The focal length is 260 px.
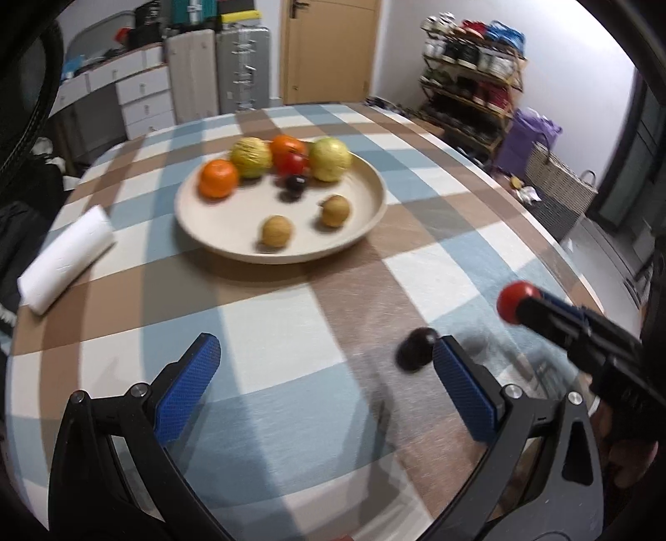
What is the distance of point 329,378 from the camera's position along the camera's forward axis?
0.163m

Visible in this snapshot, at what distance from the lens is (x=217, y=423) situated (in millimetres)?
133

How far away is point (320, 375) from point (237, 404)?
61 mm

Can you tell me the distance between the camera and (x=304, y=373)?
0.164 meters

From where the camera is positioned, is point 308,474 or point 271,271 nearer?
point 308,474

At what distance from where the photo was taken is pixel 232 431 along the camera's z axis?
0.428 ft

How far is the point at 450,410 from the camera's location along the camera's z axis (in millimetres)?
146

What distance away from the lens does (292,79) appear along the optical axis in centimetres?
221.5

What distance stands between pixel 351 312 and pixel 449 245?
0.478ft

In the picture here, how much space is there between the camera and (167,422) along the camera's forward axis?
0.192 feet

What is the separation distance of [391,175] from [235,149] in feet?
0.727

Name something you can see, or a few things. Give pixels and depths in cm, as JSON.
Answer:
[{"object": "red ball", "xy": [516, 301], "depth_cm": 13.2}]

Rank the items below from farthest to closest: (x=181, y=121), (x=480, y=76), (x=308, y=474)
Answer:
1. (x=181, y=121)
2. (x=480, y=76)
3. (x=308, y=474)

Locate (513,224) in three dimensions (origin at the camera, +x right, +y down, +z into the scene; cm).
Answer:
(28.7, -5.9, 31.3)

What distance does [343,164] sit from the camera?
28.7 cm

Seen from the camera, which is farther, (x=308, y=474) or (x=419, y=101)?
(x=419, y=101)

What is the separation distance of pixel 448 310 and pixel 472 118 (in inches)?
76.72

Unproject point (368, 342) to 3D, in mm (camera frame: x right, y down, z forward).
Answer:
(31, 59, 183)
